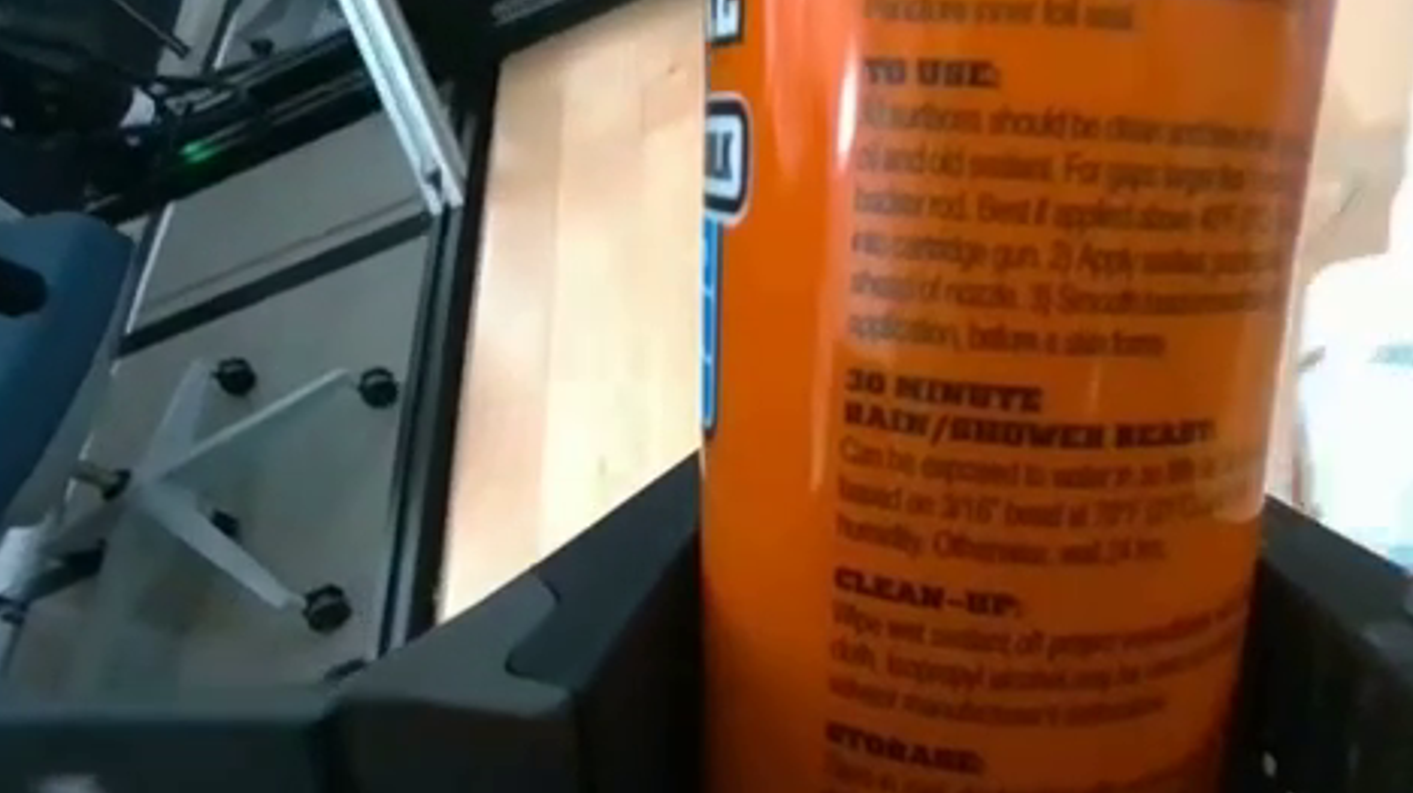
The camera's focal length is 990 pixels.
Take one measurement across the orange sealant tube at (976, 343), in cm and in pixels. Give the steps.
Physical span ≈ 4.2 cm
Opposite edges: (705, 340), (1277, 348)
Apparent span = √((1277 − 705)² + (348 − 340)²) = 572 px
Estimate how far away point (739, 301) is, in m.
0.071
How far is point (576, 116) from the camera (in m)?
0.507
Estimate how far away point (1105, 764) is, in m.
0.068
